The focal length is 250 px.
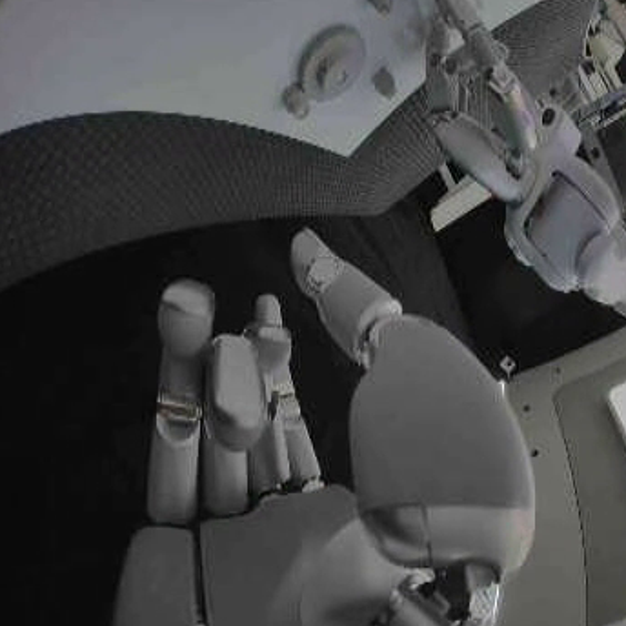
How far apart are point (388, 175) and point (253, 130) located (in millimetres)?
386

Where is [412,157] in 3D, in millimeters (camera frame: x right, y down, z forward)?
(209, -274, 470)

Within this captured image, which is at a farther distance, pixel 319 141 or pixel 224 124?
pixel 319 141

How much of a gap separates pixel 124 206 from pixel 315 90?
18.6cm

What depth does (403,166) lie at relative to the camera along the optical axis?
499 mm

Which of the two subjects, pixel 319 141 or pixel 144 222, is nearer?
pixel 144 222

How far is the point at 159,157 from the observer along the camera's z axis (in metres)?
0.169

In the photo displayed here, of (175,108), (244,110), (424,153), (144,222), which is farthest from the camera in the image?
(424,153)

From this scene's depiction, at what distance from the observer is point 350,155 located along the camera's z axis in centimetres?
35.3

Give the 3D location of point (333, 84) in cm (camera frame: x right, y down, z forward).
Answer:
(1.6, -15.3, 17.4)

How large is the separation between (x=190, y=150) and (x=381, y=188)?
0.485 meters

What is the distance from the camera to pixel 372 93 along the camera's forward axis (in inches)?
9.29

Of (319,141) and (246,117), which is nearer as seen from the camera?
(246,117)

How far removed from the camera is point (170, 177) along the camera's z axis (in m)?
0.195

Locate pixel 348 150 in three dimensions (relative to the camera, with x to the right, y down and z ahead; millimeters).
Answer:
(50, -194, 334)

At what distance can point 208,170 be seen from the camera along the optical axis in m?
0.221

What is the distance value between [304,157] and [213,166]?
125mm

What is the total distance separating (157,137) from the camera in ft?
0.499

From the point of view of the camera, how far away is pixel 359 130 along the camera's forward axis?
29.7cm

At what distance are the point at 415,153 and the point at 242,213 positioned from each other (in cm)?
37.2

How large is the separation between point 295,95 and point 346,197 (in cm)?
34.7

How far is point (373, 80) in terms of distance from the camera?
0.696 ft

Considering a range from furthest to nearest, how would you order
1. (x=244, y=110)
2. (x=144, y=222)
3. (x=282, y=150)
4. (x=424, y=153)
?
(x=424, y=153)
(x=282, y=150)
(x=144, y=222)
(x=244, y=110)
